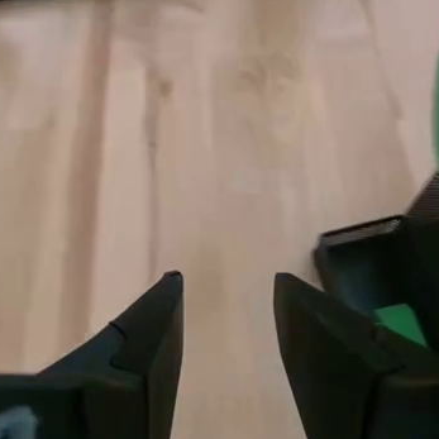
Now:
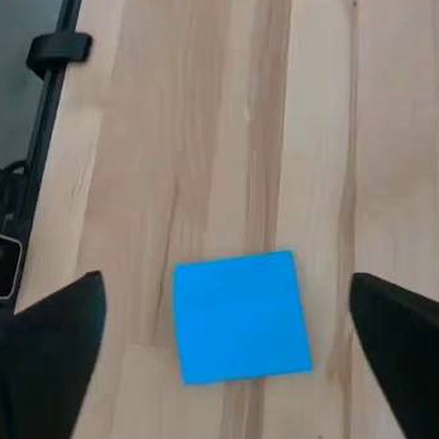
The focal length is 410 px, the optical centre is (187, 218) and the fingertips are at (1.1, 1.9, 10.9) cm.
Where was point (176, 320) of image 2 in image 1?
out of view
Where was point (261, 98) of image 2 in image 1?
[75, 232]
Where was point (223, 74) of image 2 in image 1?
[43, 211]
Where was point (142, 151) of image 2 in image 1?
out of view
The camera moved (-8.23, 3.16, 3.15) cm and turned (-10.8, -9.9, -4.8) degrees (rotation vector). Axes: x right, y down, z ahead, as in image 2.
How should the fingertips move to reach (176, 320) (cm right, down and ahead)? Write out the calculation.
Same point in image 1: out of view, so can't triangulate
Depth ≈ 25.9 cm
Right of the camera = (x − centre x) × depth / focal length = (176 − 187) × 25.9 / 410 = -0.7 cm
Down from the camera = (y − centre y) × depth / focal length = (320 − 218) × 25.9 / 410 = 6.4 cm
From the fingertips = (right, down, depth) − fingertips = (-0.7, 6.4, 25.9) − (1.1, 1.9, 10.9) = (-1.8, 4.5, 15.0) cm
Between the fingers? no
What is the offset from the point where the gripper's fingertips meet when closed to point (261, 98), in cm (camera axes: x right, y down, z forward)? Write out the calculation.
Same point in image 1: (75, 232)
Lens distortion: small
With the camera's turn undone = (75, 232) rotated by (10.8, 9.9, 4.8) degrees = (150, 149)
Shift in x = 150 − 261 = -111 px
Pixels from centre = 150 − 187 = -37 px
Depth = (focal length × move right − pixels from centre × move ahead) / shift = (410 × (-8.23) − (-37) × 3.15) / (-111) = (-3374.3 − (-116.55)) / (-111) = -3257.75 / (-111) = 29.3 cm
Right of the camera = (x − centre x) × depth / focal length = (261 − 187) × 29.3 / 410 = 5.3 cm
Down from the camera = (y − centre y) × depth / focal length = (98 − 218) × 29.3 / 410 = -8.6 cm
From the fingertips = (right, down, depth) − fingertips = (5.3, -8.6, 29.3) − (1.1, 1.9, 10.9) = (4.2, -10.5, 18.4) cm
Between the fingers? no
